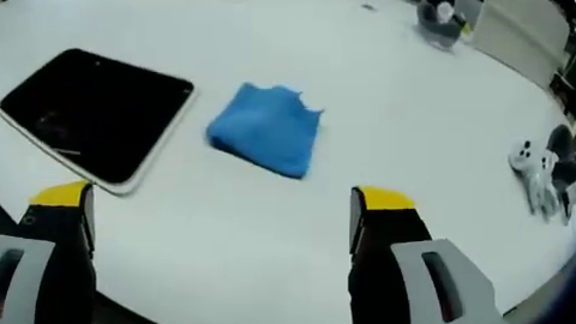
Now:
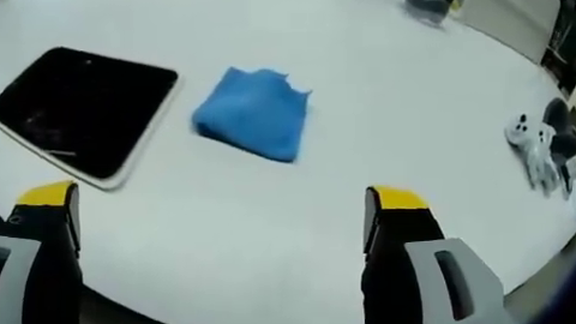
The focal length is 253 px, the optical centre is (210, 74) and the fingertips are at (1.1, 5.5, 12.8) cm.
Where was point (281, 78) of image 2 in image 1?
[295, 96]
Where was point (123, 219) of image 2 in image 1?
[133, 224]
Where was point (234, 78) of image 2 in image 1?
[249, 93]
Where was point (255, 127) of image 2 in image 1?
[267, 143]
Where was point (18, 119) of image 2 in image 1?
[30, 117]
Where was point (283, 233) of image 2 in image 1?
[288, 247]
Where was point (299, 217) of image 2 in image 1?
[304, 232]
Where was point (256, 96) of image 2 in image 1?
[270, 113]
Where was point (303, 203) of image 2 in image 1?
[309, 219]
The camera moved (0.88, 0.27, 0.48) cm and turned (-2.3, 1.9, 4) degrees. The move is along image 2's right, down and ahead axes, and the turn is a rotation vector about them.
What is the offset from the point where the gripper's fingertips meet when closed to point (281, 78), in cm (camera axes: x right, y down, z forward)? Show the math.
Match in image 1: (295, 96)
Lens distortion: small
With the camera's turn undone = (295, 96) rotated by (2.3, -1.9, -4) degrees = (287, 80)
Parallax in x = 287 - 281 = 6 px, too small to triangulate
Depth by eye ≈ 26.6 cm
Right of the camera ≈ 7.7 cm
Down from the camera ≈ 0.4 cm
From the fingertips = (right, down, depth) - fingertips = (7.7, 0.4, 26.6) - (1.1, 5.5, 12.8) = (6.6, -5.1, 13.8) cm
Is that point where the fingertips would close? no
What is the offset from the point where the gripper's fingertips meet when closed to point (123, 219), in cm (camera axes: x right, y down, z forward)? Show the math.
Match in image 1: (133, 224)
Lens distortion: too large to triangulate
Depth by eye ≈ 16.2 cm
Right of the camera ≈ -6.7 cm
Down from the camera ≈ 11.0 cm
From the fingertips = (right, down, depth) - fingertips = (-6.7, 11.0, 16.2) - (1.1, 5.5, 12.8) = (-7.8, 5.5, 3.4) cm
Is that point where the fingertips would close? no
